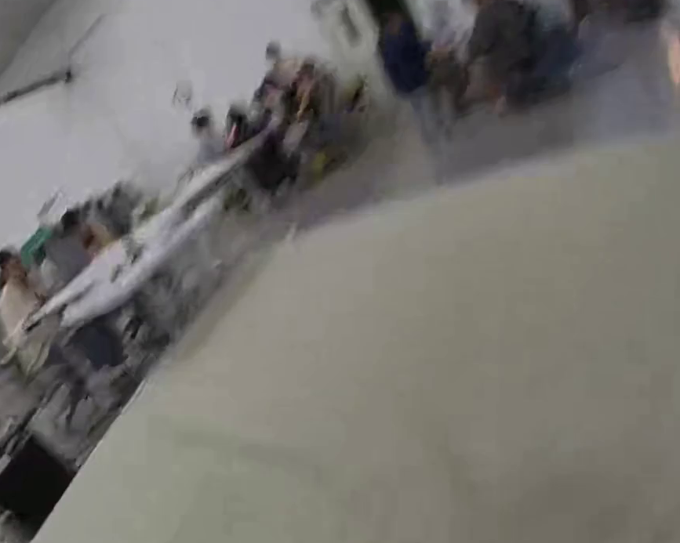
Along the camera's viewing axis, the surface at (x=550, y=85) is 4.04 m out.
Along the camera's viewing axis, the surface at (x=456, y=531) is 0.42 m out.
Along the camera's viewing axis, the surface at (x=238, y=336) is 1.11 m out.
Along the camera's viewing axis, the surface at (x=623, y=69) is 3.67 m out.
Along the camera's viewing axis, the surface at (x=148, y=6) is 6.54 m out.
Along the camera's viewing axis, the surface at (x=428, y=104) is 3.97 m out.
